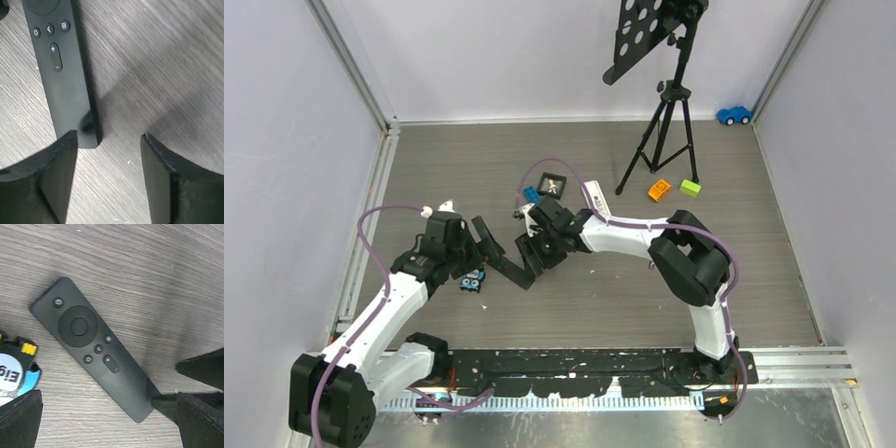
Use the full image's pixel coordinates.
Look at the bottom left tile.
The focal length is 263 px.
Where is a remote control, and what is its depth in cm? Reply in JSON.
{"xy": [92, 348], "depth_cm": 20.4}
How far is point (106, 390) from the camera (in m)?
0.225
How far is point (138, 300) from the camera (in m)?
0.234
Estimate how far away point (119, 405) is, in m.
0.236
